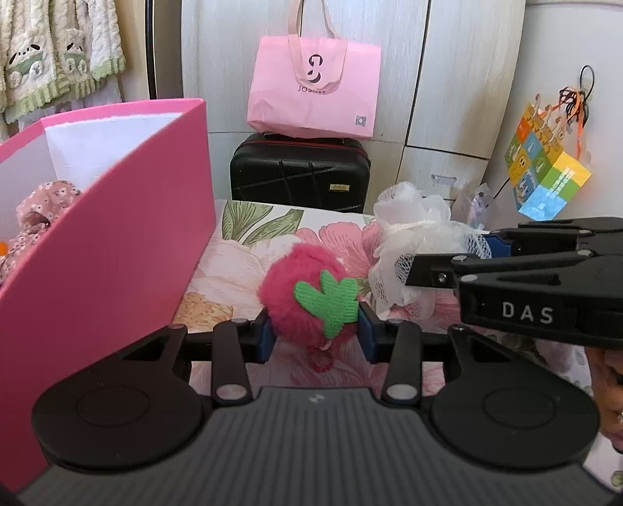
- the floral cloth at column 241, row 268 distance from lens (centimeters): 21
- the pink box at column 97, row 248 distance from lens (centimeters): 9
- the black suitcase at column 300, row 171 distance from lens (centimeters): 68
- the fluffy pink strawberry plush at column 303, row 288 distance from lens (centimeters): 13
